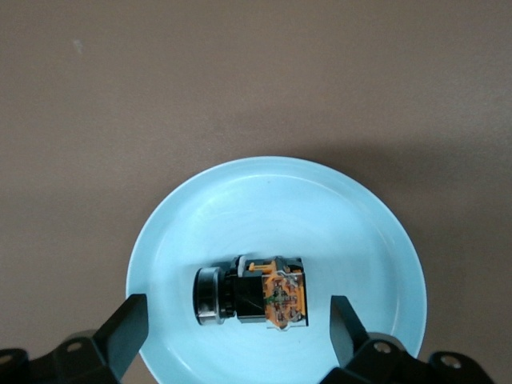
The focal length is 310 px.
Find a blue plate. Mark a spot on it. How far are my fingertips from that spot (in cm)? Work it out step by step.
Where the fingertips would meet: pixel (239, 312), depth ≈ 16.4 cm
Blue plate: pixel (258, 207), depth ≈ 19.9 cm
Forward = object depth - fingertip depth = 19.9 - 16.4 = 3.5 cm
Right of the fingertips ≈ 1.0 cm
Down from the fingertips ≈ -5.4 cm
Total distance = sqrt(forward^2 + right^2 + down^2) = sqrt(3.5^2 + 1.0^2 + (-5.4)^2) = 6.5 cm
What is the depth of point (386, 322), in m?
0.196
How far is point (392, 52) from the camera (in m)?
0.184
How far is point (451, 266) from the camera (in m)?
0.196
